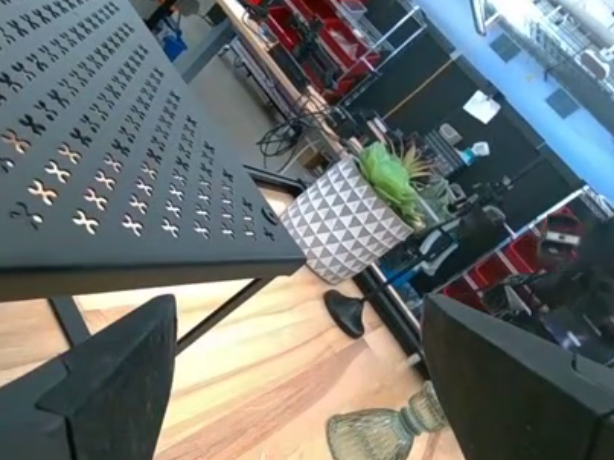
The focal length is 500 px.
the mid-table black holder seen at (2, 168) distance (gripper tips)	7.4 centimeters
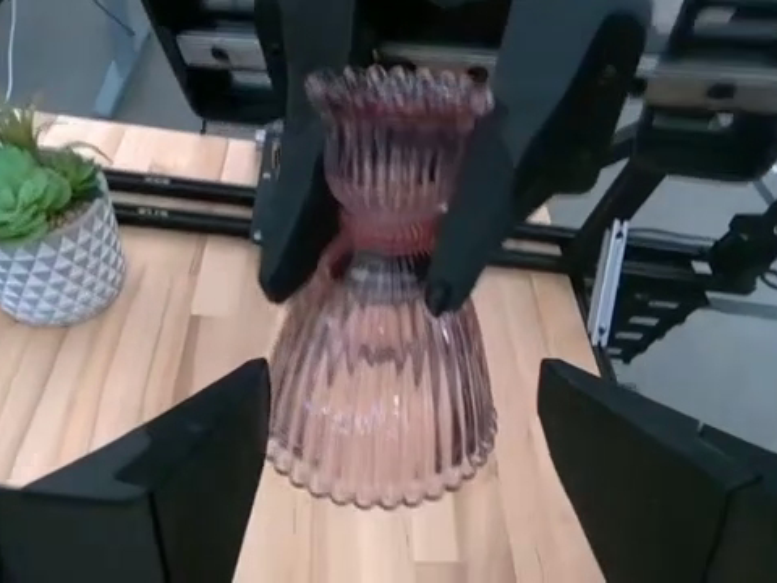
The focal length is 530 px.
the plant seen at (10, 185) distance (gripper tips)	44.8 centimeters
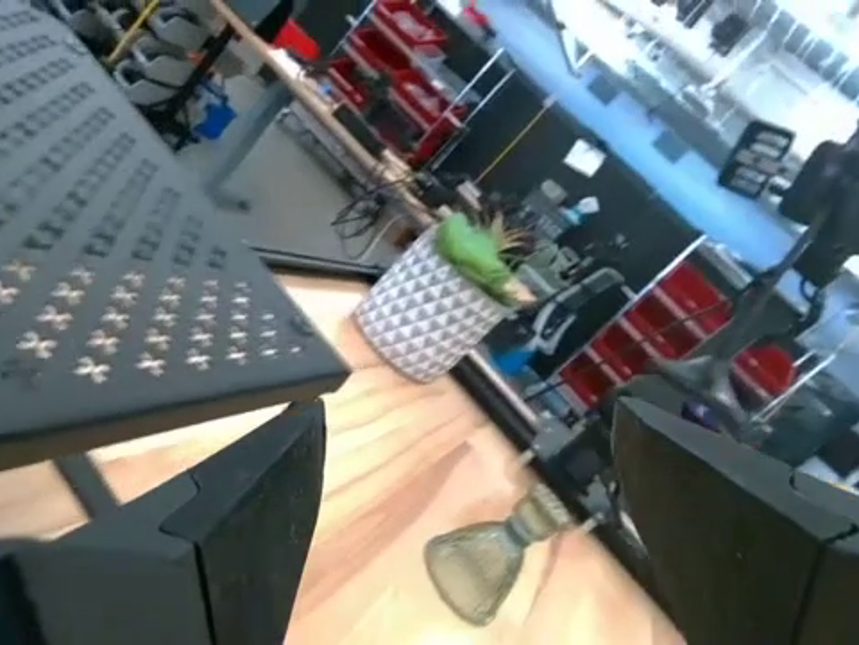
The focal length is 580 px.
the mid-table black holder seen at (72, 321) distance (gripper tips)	9.4 centimeters
